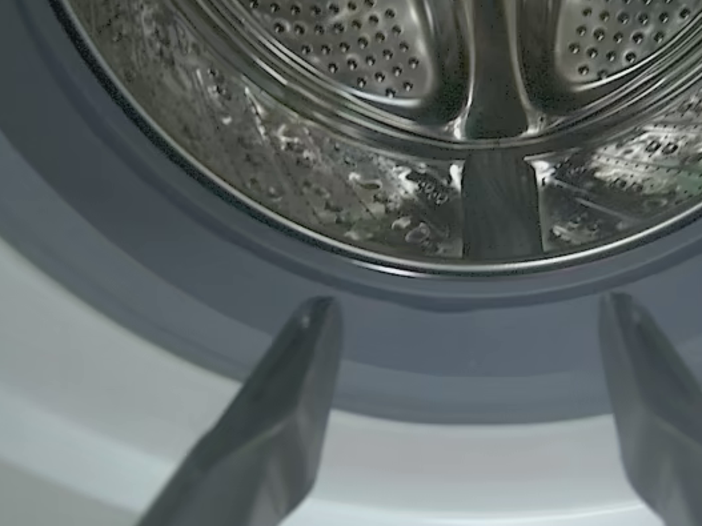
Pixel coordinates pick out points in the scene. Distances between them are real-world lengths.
Going straight from the point at 686,80 to the point at 40,486 covers 21in.
The point at 484,457 appears at a camera distance of 11in.
The depth at the point at 140,454 is 12in.
